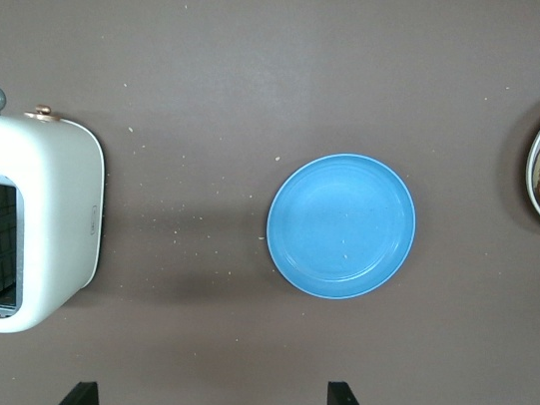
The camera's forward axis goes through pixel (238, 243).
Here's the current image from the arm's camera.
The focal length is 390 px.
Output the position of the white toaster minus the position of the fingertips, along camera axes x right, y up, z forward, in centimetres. (-17.6, 9.0, 21.8)
